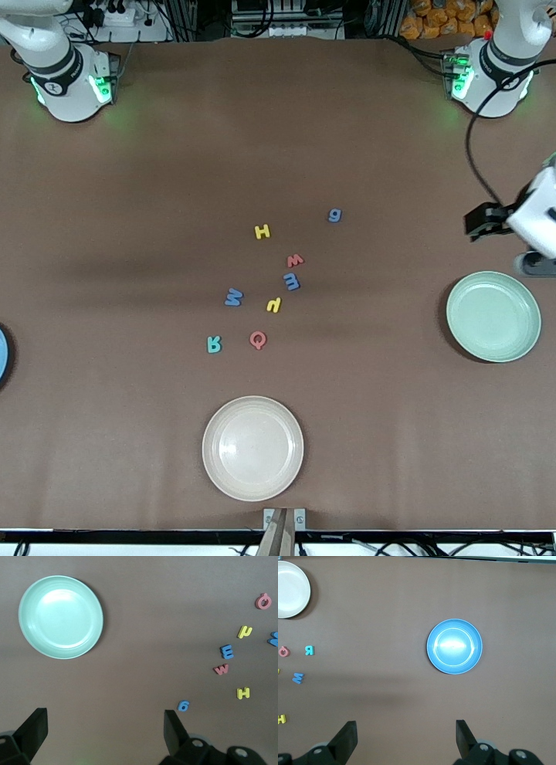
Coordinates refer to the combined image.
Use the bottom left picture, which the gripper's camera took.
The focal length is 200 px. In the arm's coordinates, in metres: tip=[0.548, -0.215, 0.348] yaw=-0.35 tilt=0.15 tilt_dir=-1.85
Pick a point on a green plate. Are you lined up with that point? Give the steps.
Green plate: at (61, 617)
Spot straight below the gripper: (112, 635)
Error right in the picture ≈ -0.128 m
Error up in the picture ≈ 0.050 m
Picture right, in the arm's axes = (cos(yaw), sin(yaw)) = (cos(-0.35), sin(-0.35)) = (0.939, -0.343)
Picture up, in the arm's axes = (-sin(yaw), cos(yaw)) = (0.343, 0.939)
Move = error right × picture right + error up × picture up = -0.128 × (0.939, -0.343) + 0.050 × (0.343, 0.939) = (-0.103, 0.091) m
Target = tip + move = (0.548, -0.215) + (-0.103, 0.091) = (0.445, -0.124) m
Length of the move = √((-0.103)² + 0.091²) = 0.137 m
Lined up (within 0.02 m)? 0.137 ≥ 0.02, so no
